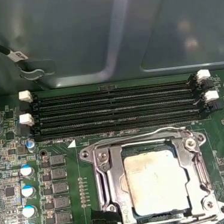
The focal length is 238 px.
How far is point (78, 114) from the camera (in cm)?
19.9
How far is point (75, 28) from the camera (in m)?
0.155
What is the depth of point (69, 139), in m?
0.193
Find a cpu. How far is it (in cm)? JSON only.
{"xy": [157, 179], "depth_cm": 17.4}
